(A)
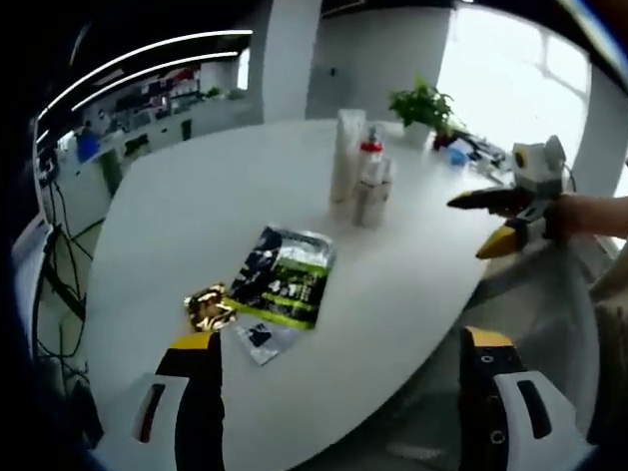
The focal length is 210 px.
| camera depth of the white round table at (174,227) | 33.5 centimetres. |
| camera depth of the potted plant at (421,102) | 79.4 centimetres. |
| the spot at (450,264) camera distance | 29.7 centimetres. |
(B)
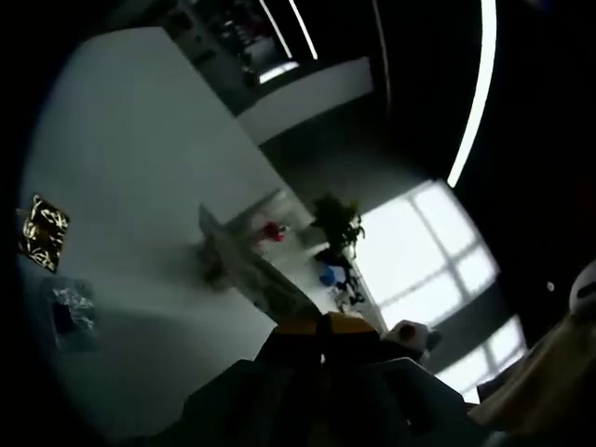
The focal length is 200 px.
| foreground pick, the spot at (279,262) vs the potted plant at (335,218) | The spot at (279,262). |
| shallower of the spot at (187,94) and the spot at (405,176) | The spot at (187,94). |
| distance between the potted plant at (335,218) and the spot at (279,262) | 55.5 centimetres. |
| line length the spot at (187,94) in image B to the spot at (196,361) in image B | 72.5 centimetres. |
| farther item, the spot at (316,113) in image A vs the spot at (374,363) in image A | The spot at (316,113) in image A. |
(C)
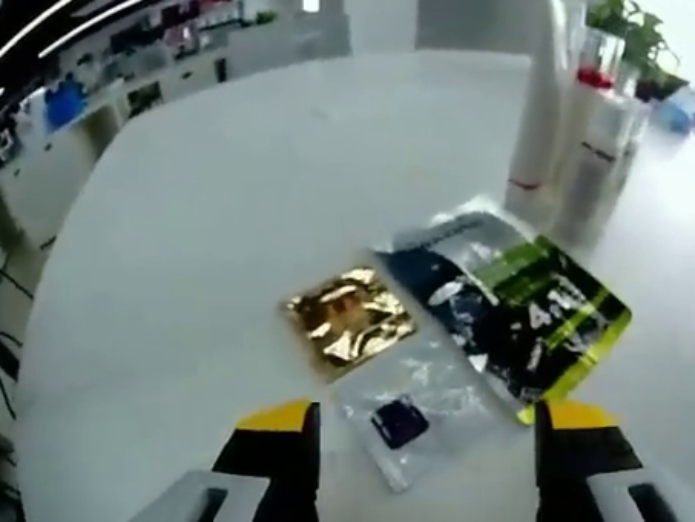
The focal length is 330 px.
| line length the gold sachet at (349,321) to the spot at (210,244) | 14.3 centimetres. |
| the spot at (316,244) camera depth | 24.0 centimetres. |
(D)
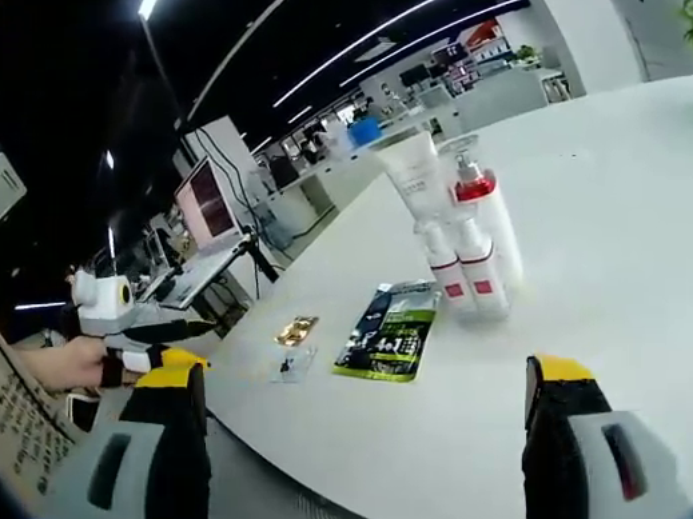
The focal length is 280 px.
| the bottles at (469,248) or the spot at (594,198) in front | The bottles at (469,248). |
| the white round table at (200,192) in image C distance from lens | 32.2 centimetres. |
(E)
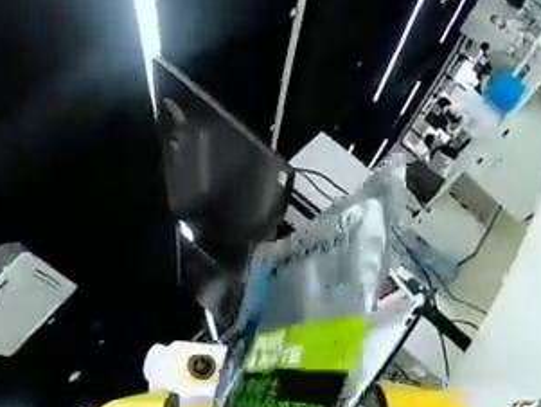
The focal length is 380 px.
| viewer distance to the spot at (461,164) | 305.3 centimetres. |
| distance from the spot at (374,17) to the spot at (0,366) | 548.8 centimetres. |
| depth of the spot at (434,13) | 458.7 centimetres. |
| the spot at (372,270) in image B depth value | 235.3 centimetres. |
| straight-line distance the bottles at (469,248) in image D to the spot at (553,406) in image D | 16.7 centimetres. |
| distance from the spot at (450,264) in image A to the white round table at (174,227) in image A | 49.6 centimetres. |
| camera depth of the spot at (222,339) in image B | 23.2 centimetres. |
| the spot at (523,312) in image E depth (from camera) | 48.7 centimetres. |
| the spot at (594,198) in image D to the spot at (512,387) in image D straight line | 29.7 centimetres. |
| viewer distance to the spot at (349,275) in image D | 51.5 centimetres. |
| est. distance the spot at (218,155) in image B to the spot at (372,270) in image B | 220.5 centimetres. |
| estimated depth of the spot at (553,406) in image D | 6.1 centimetres. |
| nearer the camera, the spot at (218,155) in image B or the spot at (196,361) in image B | The spot at (196,361) in image B. |
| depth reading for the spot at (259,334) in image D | 51.5 centimetres. |
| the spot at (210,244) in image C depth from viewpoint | 25.6 centimetres. |
